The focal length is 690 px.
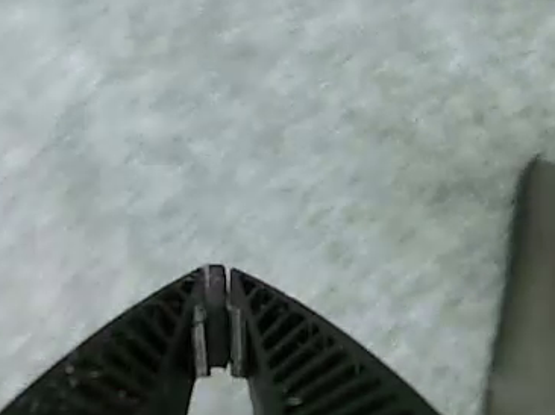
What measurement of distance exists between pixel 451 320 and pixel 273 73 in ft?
0.335

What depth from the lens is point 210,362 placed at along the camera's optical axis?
0.402ft

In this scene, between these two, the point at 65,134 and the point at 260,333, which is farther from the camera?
the point at 65,134

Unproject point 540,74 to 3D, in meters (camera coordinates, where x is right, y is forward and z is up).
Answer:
(0.086, 0.227, 0.043)

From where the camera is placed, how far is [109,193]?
0.233m

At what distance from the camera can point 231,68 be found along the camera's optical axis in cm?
22.7

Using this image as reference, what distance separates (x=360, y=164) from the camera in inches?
9.07

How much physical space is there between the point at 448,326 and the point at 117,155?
126 mm

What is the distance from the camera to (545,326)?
0.758ft

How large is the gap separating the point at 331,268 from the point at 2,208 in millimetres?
114

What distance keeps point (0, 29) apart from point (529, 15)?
0.174 meters

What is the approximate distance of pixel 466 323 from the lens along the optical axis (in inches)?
9.33

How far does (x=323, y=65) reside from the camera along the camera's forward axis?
227 mm

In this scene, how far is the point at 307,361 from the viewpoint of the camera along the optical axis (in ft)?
0.343

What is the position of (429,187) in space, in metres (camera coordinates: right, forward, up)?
(0.051, 0.231, 0.007)

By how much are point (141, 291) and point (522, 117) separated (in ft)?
0.457

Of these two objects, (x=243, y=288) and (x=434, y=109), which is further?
(x=434, y=109)

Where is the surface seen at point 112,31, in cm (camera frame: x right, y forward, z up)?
(-5.5, 22.5, 5.9)

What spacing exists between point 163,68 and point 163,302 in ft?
0.408

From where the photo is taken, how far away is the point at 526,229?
230mm

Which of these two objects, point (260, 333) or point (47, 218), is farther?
point (47, 218)
